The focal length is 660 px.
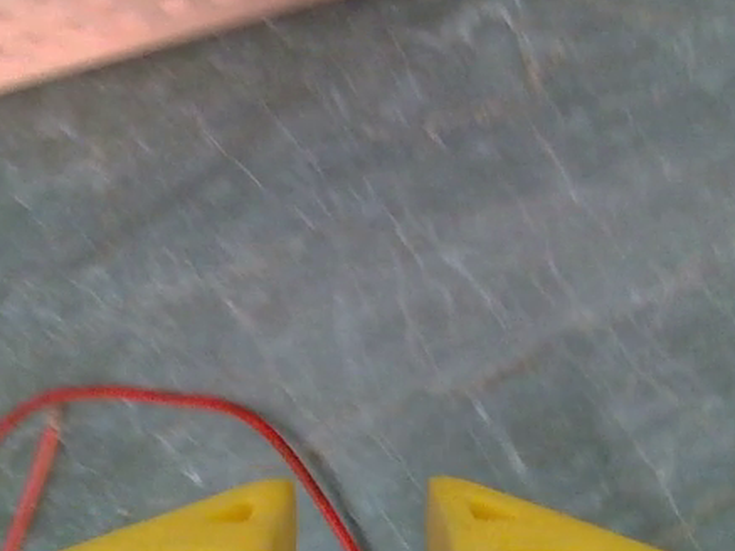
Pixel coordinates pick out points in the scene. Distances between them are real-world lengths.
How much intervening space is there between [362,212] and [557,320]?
6.0 cm

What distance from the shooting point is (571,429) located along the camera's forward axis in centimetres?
16.5

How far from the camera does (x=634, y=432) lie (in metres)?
0.161

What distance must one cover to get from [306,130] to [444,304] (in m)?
0.066

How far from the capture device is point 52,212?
0.212 m

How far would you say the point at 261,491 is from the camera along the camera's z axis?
0.084 m

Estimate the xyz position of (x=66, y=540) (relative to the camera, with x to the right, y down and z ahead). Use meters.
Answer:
(-0.089, 0.079, 0.194)

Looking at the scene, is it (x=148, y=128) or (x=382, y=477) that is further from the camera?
(x=148, y=128)

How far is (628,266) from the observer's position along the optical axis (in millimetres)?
166

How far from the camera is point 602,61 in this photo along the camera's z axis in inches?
6.89

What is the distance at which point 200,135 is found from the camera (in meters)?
0.202

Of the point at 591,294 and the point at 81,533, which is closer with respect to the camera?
the point at 591,294

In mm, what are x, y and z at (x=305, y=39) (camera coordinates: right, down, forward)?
(-19, -72, 198)

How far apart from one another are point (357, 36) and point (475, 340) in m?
0.096

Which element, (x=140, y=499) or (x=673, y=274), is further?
(x=140, y=499)

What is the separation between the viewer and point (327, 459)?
17.8cm

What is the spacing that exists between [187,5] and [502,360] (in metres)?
0.132

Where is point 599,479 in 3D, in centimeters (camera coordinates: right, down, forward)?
(5.7, 5.0, 16.1)

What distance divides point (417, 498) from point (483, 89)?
0.112 meters

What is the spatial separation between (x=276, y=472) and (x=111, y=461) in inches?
2.05

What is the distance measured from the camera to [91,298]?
0.668ft
